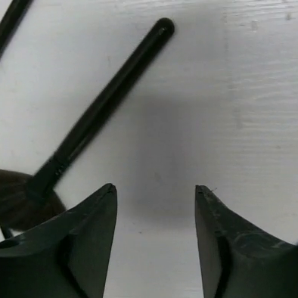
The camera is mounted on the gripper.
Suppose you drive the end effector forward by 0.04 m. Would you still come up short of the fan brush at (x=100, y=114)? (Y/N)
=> Y
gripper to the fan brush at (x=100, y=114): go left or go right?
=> Left
